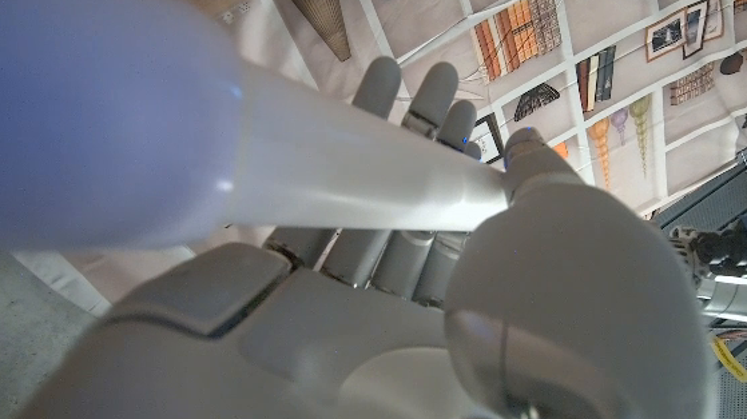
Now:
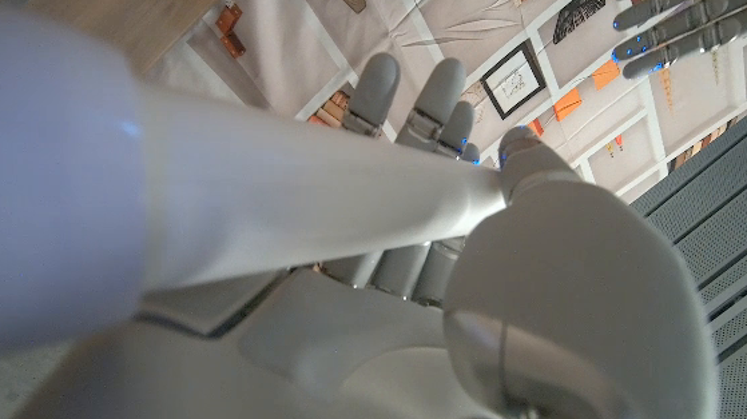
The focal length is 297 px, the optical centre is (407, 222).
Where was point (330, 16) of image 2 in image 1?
[315, 59]
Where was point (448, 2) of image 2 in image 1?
[426, 68]
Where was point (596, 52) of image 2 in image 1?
[549, 135]
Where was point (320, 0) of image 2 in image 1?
[306, 43]
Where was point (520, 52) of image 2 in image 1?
[485, 123]
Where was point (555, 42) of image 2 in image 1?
[515, 119]
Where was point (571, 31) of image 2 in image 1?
[529, 113]
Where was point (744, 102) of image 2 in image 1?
[666, 197]
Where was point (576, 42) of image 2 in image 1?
[533, 123]
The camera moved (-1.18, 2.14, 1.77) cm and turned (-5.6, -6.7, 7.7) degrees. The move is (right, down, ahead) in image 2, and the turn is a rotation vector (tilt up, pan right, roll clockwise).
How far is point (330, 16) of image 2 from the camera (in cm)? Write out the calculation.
Same point in image 1: (315, 59)
Lens distortion: small, but non-square pixels can throw off triangulation
Depth ~ 49.7 cm
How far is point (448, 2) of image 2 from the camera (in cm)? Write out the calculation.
Same point in image 1: (426, 68)
Lens distortion: small, but non-square pixels can throw off triangulation
Depth ~ 52.0 cm
